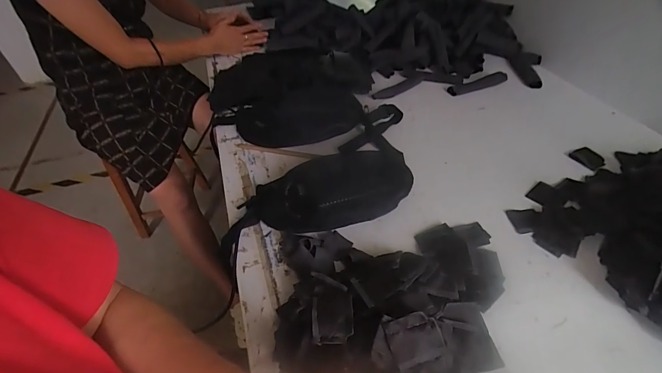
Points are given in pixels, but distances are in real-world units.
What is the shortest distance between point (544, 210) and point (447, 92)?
408 millimetres

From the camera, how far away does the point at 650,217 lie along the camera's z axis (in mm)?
498

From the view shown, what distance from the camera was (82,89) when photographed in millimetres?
1067

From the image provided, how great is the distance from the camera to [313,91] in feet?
2.959

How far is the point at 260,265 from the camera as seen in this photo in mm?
537

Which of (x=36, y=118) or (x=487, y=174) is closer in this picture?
(x=487, y=174)

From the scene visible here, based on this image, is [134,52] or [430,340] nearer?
[430,340]

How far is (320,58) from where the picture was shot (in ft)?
3.247

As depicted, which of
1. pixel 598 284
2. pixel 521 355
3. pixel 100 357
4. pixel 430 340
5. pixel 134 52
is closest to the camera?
pixel 100 357

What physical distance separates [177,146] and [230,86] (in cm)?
28.5

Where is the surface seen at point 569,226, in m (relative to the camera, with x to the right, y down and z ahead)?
(0.372, 0.063, 0.543)

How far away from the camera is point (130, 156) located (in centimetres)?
110.6

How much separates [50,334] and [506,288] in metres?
0.493

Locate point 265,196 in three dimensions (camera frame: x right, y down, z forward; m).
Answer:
(-0.118, 0.018, 0.626)

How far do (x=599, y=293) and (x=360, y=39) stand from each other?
81.1 cm

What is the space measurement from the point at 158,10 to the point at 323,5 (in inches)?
29.69

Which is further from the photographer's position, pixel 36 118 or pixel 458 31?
pixel 36 118

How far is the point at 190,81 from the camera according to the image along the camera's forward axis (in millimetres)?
1192

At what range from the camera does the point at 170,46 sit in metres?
1.225

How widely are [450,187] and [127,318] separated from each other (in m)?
0.743

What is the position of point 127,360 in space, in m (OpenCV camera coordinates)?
(-0.172, 0.147, 0.294)

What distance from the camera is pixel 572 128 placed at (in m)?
0.820

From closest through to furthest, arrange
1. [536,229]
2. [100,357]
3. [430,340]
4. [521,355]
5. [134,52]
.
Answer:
[100,357] < [430,340] < [521,355] < [536,229] < [134,52]
